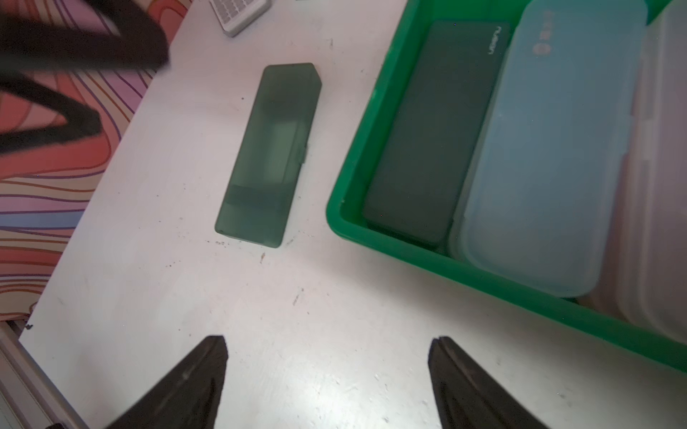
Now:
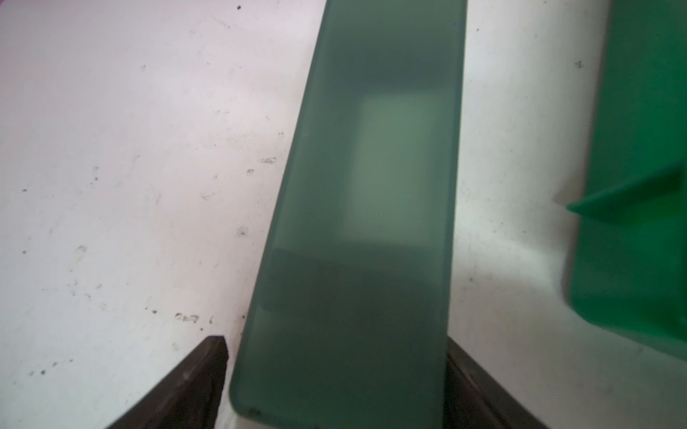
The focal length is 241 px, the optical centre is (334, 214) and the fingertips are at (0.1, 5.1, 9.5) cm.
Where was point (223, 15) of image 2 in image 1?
[235, 103]
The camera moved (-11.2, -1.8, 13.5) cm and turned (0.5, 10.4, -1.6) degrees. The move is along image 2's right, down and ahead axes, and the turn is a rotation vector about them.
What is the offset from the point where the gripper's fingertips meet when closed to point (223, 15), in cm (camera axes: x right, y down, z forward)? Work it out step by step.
Match in image 1: (235, 103)
Lens distortion: small
With the camera's turn undone = (235, 103) rotated by (-0.5, -10.4, 1.6) degrees = (183, 91)
Parallax in y = 91 − 15 = 76 px
Pixels from centre = 91 − 214 = -123 px
Depth = (focal length × move down − pixels from centre × move ahead) / parallax = (241 × (-1.8) − (-123) × 13.5) / 76 = (-433.8 − (-1660.5)) / 76 = 1226.7 / 76 = 16.1 cm
Right of the camera ≈ -7.5 cm
Down from the camera ≈ -12.4 cm
Offset = (right, down, depth) − fingertips = (-7.5, -12.4, 16.1) − (0.1, 5.1, 9.5) = (-7.6, -17.5, 6.6) cm
Between the fingers? no
